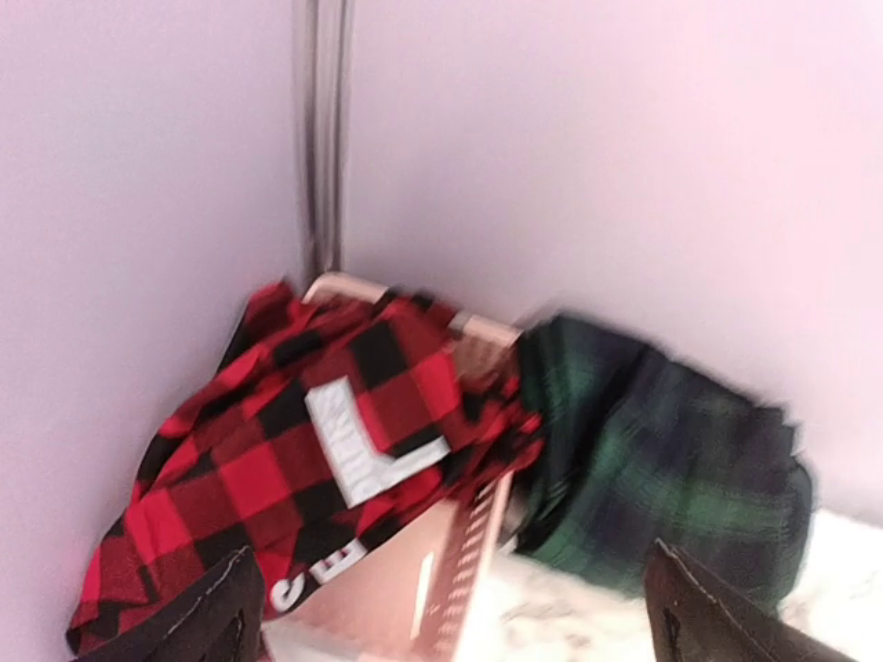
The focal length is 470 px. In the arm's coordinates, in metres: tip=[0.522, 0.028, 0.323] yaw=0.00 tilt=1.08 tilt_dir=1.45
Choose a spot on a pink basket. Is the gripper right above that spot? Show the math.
Pink basket: at (442, 581)
Spot straight below the gripper: (378, 621)
Gap right in the image: about 0.049 m
Gap up in the image: about 0.034 m
Image right, in the arm's axes = (cos(yaw), sin(yaw)) = (cos(0.00), sin(0.00)) = (1.000, 0.000)
Image up, in the arm's axes = (-sin(yaw), cos(yaw)) = (0.000, 1.000)
Move = gap right * image right + gap up * image up = 0.049 * (1.000, 0.000) + 0.034 * (0.000, 1.000) = (0.049, 0.034) m
Goal = tip + move = (0.522, 0.028) + (0.049, 0.034) = (0.571, 0.062) m
Length of the move = sqrt(0.049^2 + 0.034^2) = 0.060 m
Lined up (within 0.02 m)? 0.060 >= 0.02, so no
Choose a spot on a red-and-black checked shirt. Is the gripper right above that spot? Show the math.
Red-and-black checked shirt: at (291, 442)
Spot straight below the gripper: (378, 621)
Gap right in the image: about -0.067 m
Gap up in the image: about 0.101 m
Image right, in the arm's axes = (cos(yaw), sin(yaw)) = (cos(0.00), sin(0.00)) = (1.000, 0.000)
Image up, in the arm's axes = (-sin(yaw), cos(yaw)) = (0.000, 1.000)
Move = gap right * image right + gap up * image up = -0.067 * (1.000, 0.000) + 0.101 * (0.000, 1.000) = (-0.067, 0.101) m
Goal = tip + move = (0.522, 0.028) + (-0.067, 0.101) = (0.455, 0.129) m
Length of the move = sqrt((-0.067)^2 + 0.101^2) = 0.121 m
Lined up (within 0.02 m)? 0.121 >= 0.02, so no
